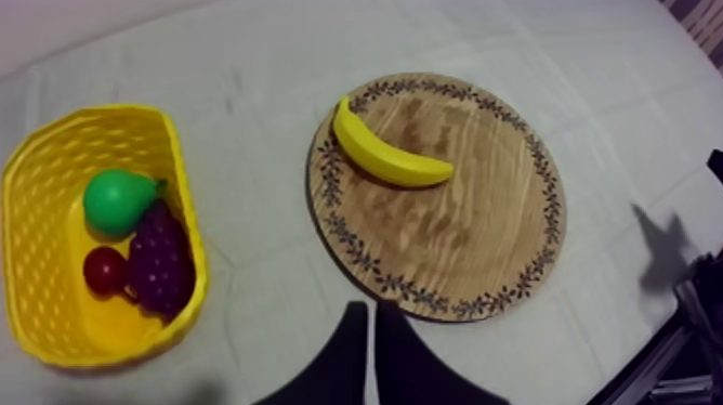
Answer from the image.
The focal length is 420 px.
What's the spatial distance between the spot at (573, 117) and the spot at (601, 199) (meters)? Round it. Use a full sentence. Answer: In the real scene, the spot at (573, 117) and the spot at (601, 199) are separated by 0.13m, point to point.
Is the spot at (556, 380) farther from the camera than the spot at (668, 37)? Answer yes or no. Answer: no
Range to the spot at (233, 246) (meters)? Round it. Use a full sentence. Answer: In this image, the depth of the spot at (233, 246) is roughly 0.41m.
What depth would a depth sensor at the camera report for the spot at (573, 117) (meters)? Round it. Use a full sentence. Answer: By my estimate, the spot at (573, 117) is 0.53m from the camera.
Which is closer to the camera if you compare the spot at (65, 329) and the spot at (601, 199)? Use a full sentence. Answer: Of the spot at (65, 329) and the spot at (601, 199), the camera is closer to the spot at (65, 329).
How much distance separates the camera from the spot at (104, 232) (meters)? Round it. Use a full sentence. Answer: The camera sees the spot at (104, 232) at a depth of 0.35m.
